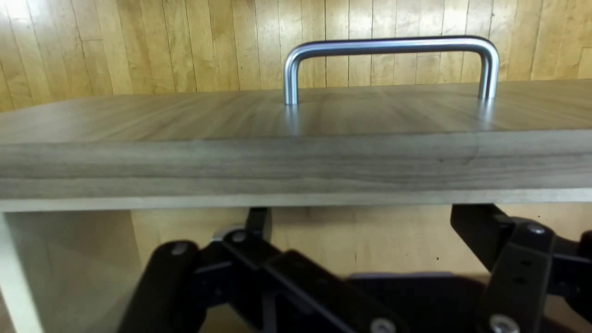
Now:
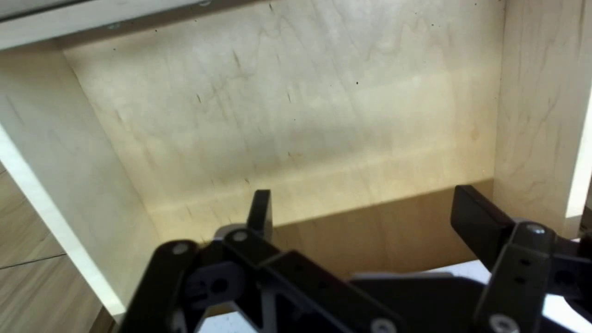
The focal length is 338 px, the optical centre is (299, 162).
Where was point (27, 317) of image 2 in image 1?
out of view
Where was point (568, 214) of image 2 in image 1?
out of view
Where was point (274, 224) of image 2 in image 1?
hidden
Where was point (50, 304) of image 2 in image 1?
out of view
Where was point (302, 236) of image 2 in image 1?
hidden
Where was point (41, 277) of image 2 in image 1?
out of view
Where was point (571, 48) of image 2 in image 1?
out of view
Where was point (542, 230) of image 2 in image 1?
on the gripper
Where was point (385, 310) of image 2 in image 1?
on the gripper
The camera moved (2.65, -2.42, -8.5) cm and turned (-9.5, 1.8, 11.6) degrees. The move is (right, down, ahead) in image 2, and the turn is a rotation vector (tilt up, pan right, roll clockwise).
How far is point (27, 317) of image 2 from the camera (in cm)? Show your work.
Match in image 1: out of view, so can't triangulate
Estimated depth ≈ 31.9 cm
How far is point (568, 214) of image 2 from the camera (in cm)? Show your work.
Match in image 1: out of view, so can't triangulate
Estimated depth ≈ 25.0 cm
